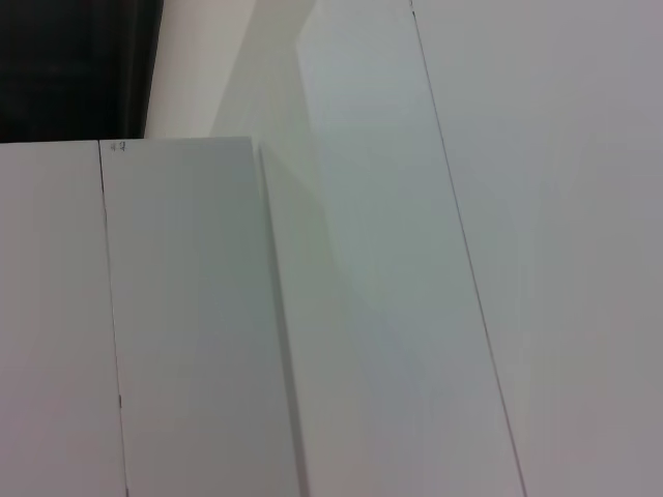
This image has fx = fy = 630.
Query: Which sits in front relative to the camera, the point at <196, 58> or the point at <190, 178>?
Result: Going with the point at <190, 178>.
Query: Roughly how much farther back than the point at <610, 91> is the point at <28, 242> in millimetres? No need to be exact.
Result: Depth difference is 881 millimetres.
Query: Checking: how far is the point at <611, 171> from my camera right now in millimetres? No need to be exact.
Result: Around 527 millimetres.
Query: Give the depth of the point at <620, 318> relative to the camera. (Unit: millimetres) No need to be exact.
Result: Somewhere near 529 millimetres.
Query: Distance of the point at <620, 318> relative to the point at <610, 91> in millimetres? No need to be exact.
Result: About 189 millimetres, straight-line.
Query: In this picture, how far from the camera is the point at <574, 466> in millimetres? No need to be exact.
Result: It's 588 millimetres away.
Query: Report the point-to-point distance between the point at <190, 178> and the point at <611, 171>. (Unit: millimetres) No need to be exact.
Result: 1156 millimetres or so.
